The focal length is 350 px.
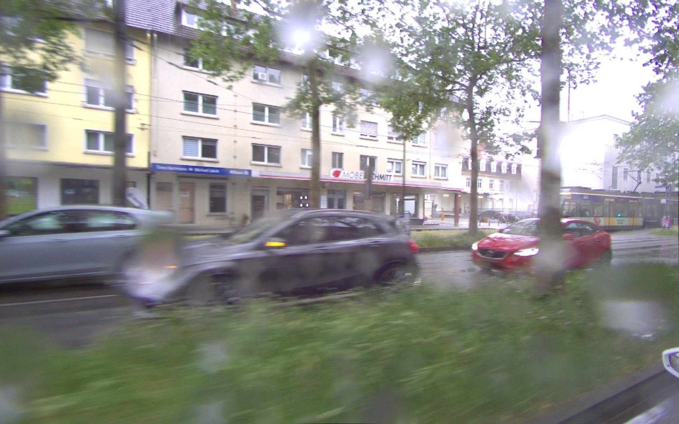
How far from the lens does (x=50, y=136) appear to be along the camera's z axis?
18.9 metres

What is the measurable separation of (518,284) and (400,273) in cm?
177

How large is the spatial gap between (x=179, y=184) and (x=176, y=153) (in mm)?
5281

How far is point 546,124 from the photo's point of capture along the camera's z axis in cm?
464

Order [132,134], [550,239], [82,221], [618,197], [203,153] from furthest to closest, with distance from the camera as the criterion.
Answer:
[618,197] → [203,153] → [132,134] → [82,221] → [550,239]

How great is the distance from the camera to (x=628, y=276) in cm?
608

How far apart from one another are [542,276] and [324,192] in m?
23.0

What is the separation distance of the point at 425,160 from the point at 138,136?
2314 cm

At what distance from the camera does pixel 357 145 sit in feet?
94.3

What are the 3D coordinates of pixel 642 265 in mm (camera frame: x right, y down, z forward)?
(6257, 1016, 7263)

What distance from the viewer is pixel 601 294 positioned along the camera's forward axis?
502 centimetres

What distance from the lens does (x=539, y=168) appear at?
479cm

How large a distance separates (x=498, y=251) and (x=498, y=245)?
15 cm

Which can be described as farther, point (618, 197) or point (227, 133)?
point (618, 197)

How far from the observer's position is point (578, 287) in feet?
15.6

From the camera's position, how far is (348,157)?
1115 inches

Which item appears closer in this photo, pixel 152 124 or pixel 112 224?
pixel 112 224

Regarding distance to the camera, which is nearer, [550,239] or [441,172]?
[550,239]

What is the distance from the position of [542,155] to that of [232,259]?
4290 mm

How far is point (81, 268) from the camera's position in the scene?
6.19 metres

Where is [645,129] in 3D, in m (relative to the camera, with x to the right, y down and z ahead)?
(27.76, -7.47, 31.86)

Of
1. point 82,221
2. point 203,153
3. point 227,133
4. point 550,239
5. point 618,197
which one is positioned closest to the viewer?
point 550,239

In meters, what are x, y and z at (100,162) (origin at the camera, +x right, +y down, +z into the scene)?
(-13.87, -2.87, 20.02)
